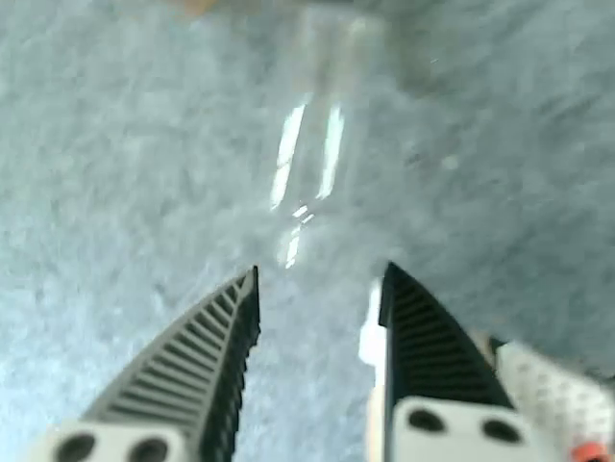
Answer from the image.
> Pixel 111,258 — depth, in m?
0.252 metres
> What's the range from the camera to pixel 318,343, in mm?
243 millimetres
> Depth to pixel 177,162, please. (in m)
0.233 metres
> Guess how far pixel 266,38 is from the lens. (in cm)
21.2 centimetres
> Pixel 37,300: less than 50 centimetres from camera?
yep
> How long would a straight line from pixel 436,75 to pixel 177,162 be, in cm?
13.8 centimetres
